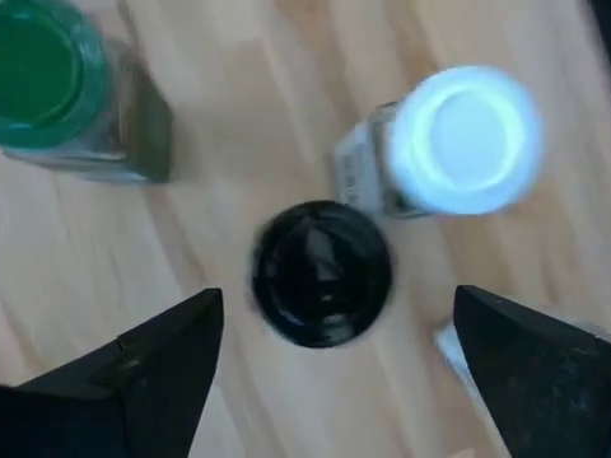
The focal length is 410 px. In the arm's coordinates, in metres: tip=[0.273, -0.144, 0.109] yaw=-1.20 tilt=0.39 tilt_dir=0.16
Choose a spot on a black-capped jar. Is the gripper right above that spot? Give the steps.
Black-capped jar: at (321, 272)
Spot straight below the gripper: (328, 298)
Error right in the picture ≈ -0.002 m
Error up in the picture ≈ 0.007 m
Picture right, in the arm's axes = (cos(yaw), sin(yaw)) = (cos(-1.20), sin(-1.20)) = (0.362, -0.932)
Picture up, in the arm's axes = (-sin(yaw), cos(yaw)) = (0.932, 0.362)
Move = error right · picture right + error up · picture up = -0.002 · (0.362, -0.932) + 0.007 · (0.932, 0.362) = (0.006, 0.004) m
New position = tip + move = (0.273, -0.144) + (0.006, 0.004) = (0.279, -0.140) m
Distance to move = √(0.006² + 0.004²) = 0.007 m
Lined up (within 0.02 m)? 0.007 < 0.02, so yes
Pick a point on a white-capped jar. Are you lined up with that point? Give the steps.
White-capped jar: at (462, 138)
Spot straight below the gripper: (328, 298)
Error right in the picture ≈ 0.040 m
Error up in the picture ≈ 0.048 m
Picture right, in the arm's axes = (cos(yaw), sin(yaw)) = (cos(-1.20), sin(-1.20)) = (0.362, -0.932)
Picture up, in the arm's axes = (-sin(yaw), cos(yaw)) = (0.932, 0.362)
Move = error right · picture right + error up · picture up = 0.040 · (0.362, -0.932) + 0.048 · (0.932, 0.362) = (0.059, -0.020) m
New position = tip + move = (0.273, -0.144) + (0.059, -0.020) = (0.332, -0.164) m
Distance to move = √(0.059² + (-0.020)²) = 0.062 m
Lined up (within 0.02 m)? 0.062 ≥ 0.02, so no
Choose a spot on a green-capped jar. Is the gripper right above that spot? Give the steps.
Green-capped jar: at (21, 70)
Spot straight below the gripper: (328, 298)
Error right in the picture ≈ -0.083 m
Error up in the picture ≈ 0.062 m
Picture right, in the arm's axes = (cos(yaw), sin(yaw)) = (cos(-1.20), sin(-1.20)) = (0.362, -0.932)
Picture up, in the arm's axes = (-sin(yaw), cos(yaw)) = (0.932, 0.362)
Move = error right · picture right + error up · picture up = -0.083 · (0.362, -0.932) + 0.062 · (0.932, 0.362) = (0.028, 0.100) m
New position = tip + move = (0.273, -0.144) + (0.028, 0.100) = (0.301, -0.044) m
Distance to move = √(0.028² + 0.100²) = 0.104 m
Lined up (within 0.02 m)? 0.104 ≥ 0.02, so no
